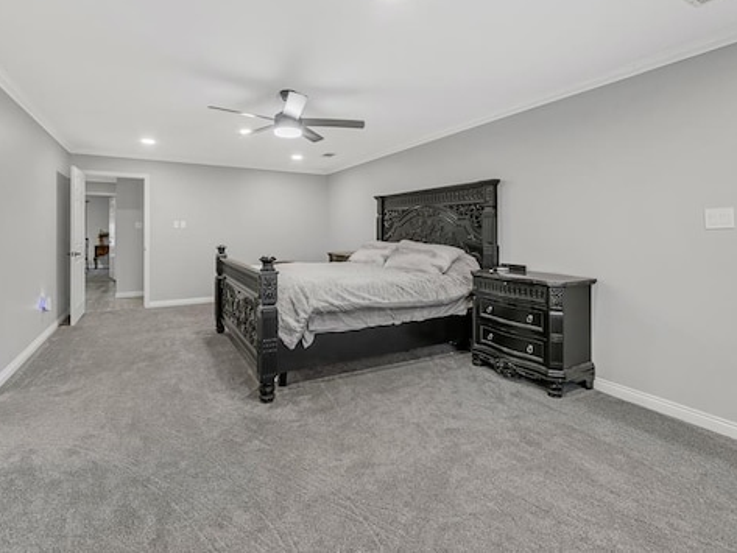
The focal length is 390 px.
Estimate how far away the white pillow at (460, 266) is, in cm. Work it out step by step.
Opposite edges: (467, 254), (451, 278)
Actual size ≈ 29.6 cm
Size in pixels = √((467 - 451)² + (278 - 254)²) = 29 px
Depth = focal length · actual size / size in pixels = 390 · 29.6 / 29 = 398.1 cm
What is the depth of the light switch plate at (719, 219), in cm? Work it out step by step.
Opposite edges: (703, 218), (735, 218)
Actual size ≈ 19.7 cm
Size in pixels = 735 - 703 = 32 px
Depth = focal length · actual size / size in pixels = 390 · 19.7 / 32 = 240.1 cm
